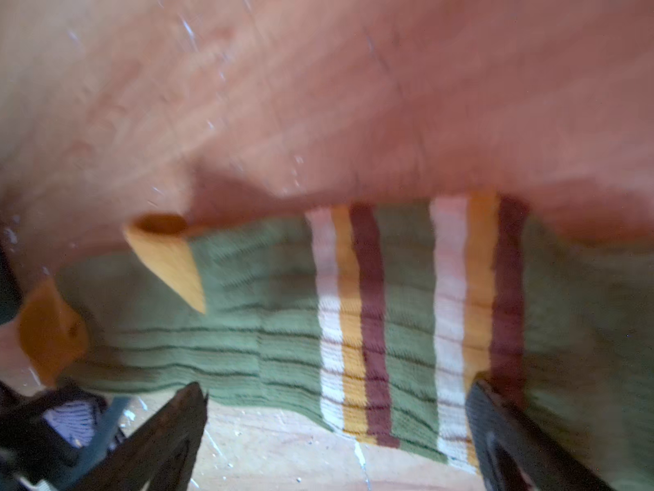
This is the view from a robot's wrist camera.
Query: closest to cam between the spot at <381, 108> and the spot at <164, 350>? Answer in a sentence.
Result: Between the spot at <381, 108> and the spot at <164, 350>, the lens is nearest to the spot at <381, 108>.
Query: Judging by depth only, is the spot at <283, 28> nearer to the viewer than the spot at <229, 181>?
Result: Yep.
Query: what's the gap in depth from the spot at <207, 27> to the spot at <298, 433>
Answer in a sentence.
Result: In this image, the spot at <298, 433> is behind the spot at <207, 27> by roughly 37 mm.
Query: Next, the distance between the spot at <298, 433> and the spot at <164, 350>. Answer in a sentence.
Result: The direct distance between the spot at <298, 433> and the spot at <164, 350> works out to 86 mm.
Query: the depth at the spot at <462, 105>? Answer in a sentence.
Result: The distance from the camera to the spot at <462, 105> is 83 mm.
